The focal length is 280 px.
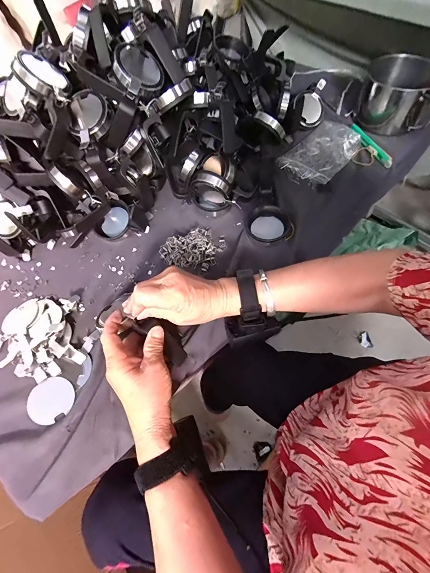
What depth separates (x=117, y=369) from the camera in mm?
301

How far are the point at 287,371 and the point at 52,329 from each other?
375 millimetres

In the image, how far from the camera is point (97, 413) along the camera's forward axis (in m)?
0.338

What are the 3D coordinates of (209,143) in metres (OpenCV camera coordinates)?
(-0.009, -0.232, 0.449)

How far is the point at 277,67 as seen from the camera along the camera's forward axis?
50.9cm

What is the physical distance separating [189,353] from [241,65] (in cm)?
51.4

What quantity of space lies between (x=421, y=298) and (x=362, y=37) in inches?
23.79

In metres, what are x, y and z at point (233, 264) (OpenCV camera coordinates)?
(0.028, -0.034, 0.430)

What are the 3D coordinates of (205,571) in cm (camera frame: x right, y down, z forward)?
(-0.8, 23.6, 22.9)

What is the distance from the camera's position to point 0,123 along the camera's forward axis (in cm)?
38.5

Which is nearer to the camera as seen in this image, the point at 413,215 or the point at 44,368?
the point at 44,368

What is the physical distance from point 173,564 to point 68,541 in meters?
0.353

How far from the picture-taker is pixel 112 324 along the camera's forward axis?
333mm

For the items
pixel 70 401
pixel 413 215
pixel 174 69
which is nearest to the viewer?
pixel 70 401

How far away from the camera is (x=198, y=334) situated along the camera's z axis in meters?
0.385

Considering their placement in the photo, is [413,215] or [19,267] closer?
[19,267]

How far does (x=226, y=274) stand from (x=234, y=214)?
0.420 ft

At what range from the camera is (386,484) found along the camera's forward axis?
8.04 inches

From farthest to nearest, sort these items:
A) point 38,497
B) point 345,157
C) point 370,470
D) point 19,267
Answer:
point 345,157 > point 19,267 > point 38,497 > point 370,470

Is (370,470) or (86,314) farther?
(86,314)

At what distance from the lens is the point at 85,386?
0.364 meters

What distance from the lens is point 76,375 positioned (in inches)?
14.53

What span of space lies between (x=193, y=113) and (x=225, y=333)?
0.338 m
